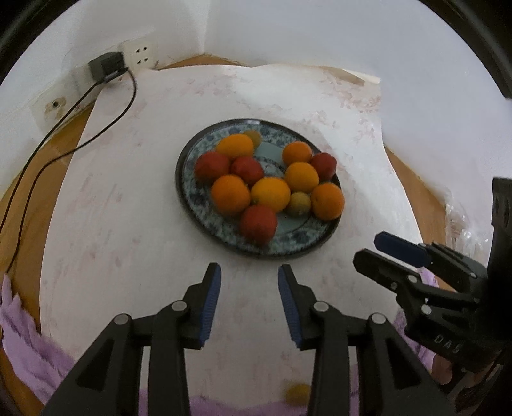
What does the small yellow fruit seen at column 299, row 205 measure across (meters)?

0.021 m

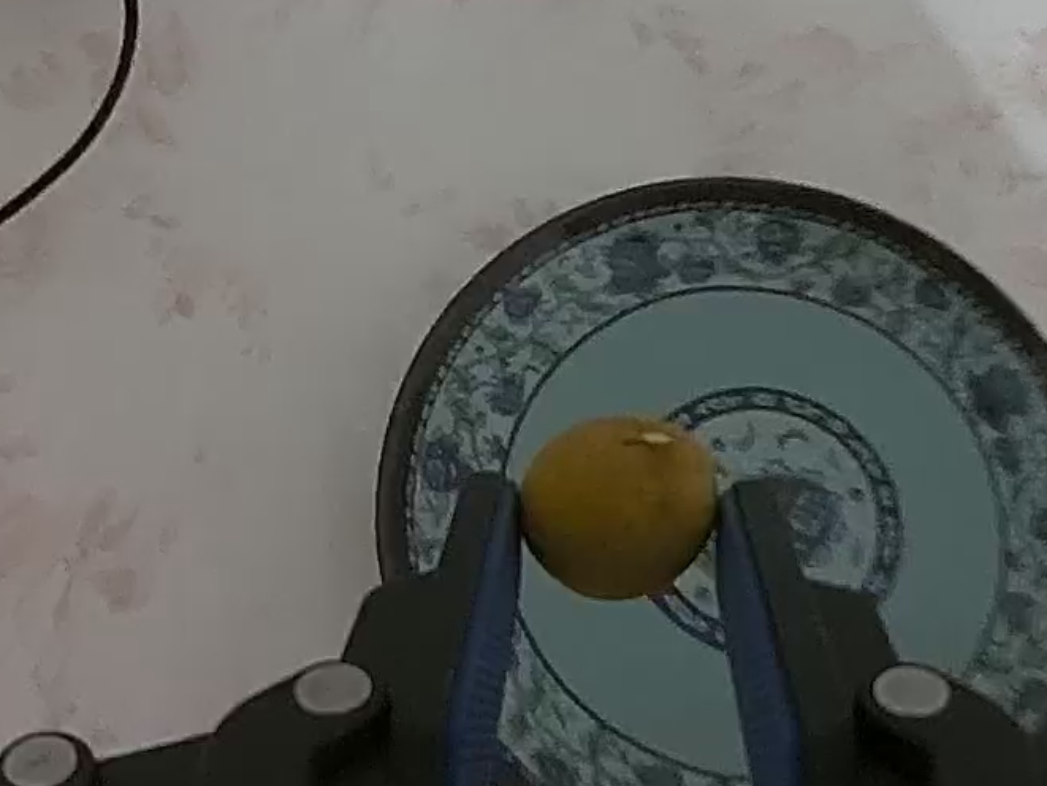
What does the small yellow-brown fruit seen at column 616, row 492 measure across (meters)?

0.024 m

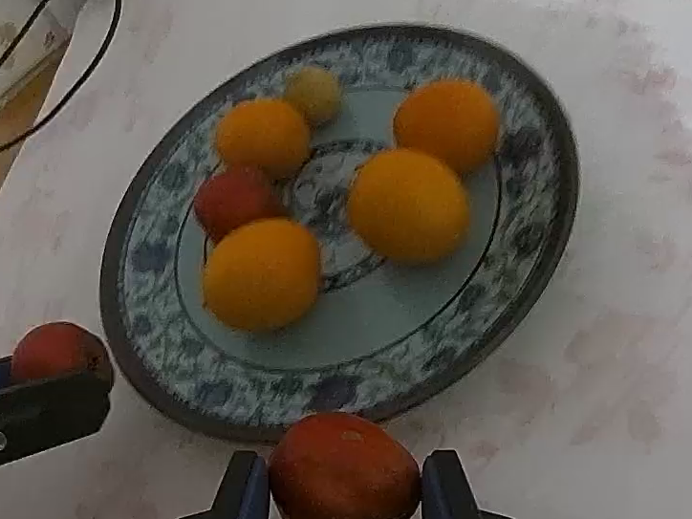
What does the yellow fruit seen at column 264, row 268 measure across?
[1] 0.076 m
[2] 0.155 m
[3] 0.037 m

[3]

